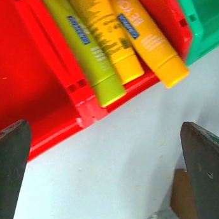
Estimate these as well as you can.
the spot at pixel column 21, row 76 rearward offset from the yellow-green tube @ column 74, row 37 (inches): 2
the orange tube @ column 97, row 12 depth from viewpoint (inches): 11
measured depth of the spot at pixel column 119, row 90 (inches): 11
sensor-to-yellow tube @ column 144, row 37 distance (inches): 11
